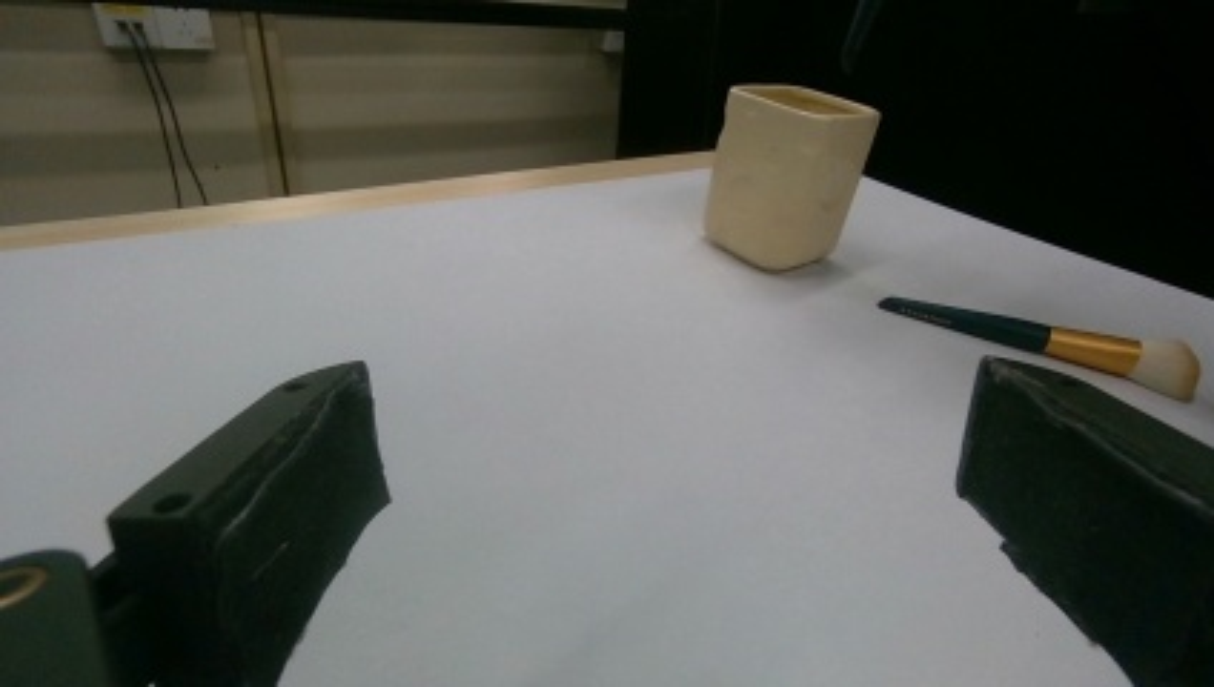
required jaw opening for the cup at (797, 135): 9 cm
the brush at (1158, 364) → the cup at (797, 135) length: 25 cm
